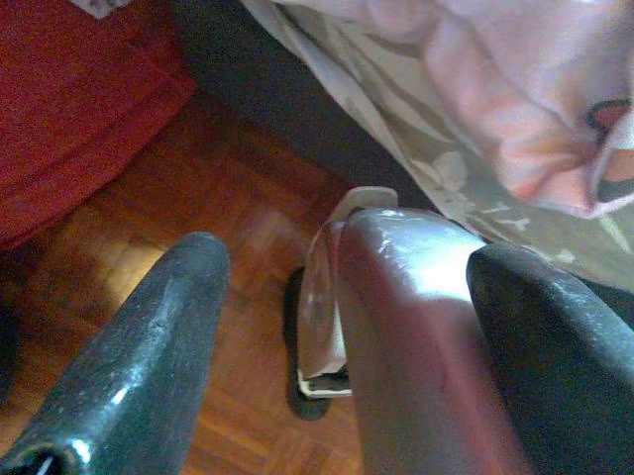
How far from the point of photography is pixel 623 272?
0.318 meters

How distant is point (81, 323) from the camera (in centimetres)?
53.4

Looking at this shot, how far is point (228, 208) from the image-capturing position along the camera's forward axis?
57.5 centimetres

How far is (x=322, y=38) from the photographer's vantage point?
28.3 centimetres

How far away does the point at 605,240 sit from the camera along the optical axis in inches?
11.34

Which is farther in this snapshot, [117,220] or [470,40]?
[117,220]

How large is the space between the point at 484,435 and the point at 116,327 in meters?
0.069

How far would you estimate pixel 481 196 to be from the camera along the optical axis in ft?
1.048

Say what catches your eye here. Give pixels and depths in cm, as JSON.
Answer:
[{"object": "wooden floor", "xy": [150, 248], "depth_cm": 55.6}]

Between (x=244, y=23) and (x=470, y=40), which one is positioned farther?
(x=244, y=23)

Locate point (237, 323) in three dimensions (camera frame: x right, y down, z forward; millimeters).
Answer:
(-117, 123, 569)

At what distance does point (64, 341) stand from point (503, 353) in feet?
1.957

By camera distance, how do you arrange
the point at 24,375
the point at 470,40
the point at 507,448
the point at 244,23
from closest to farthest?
the point at 507,448 → the point at 470,40 → the point at 244,23 → the point at 24,375

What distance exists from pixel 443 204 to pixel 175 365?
344 millimetres

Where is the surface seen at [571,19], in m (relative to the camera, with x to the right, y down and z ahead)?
(0.098, -0.085, 0.152)

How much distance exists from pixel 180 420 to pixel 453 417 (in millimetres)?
52

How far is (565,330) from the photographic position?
6.5cm

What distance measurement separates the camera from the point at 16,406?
1.688 feet
